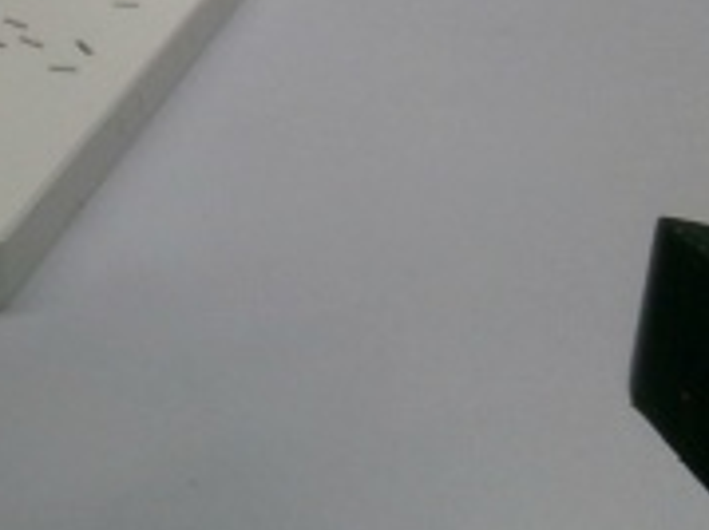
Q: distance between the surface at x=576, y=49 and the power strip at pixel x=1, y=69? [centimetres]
Roughly 24.9 cm.
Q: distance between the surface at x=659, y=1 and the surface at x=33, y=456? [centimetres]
Roughly 37.7 cm.
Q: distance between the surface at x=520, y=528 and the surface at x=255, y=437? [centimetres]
Roughly 6.3 cm.
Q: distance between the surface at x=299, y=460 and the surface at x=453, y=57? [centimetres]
Roughly 20.4 cm.
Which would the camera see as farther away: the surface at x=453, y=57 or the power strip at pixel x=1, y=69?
The surface at x=453, y=57 is deeper.
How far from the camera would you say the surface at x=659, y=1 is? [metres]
The depth is 0.441 m.
